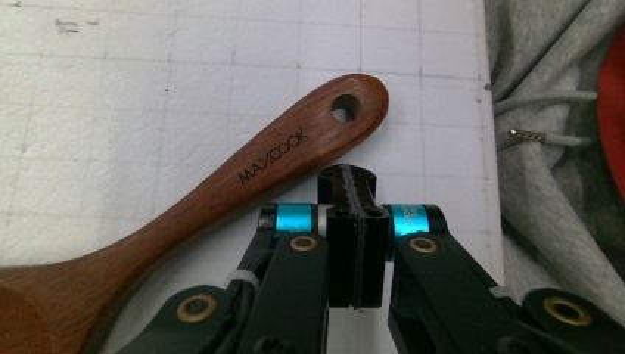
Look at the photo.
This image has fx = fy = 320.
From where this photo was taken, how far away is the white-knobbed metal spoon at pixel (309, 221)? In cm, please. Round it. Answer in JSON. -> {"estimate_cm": null}
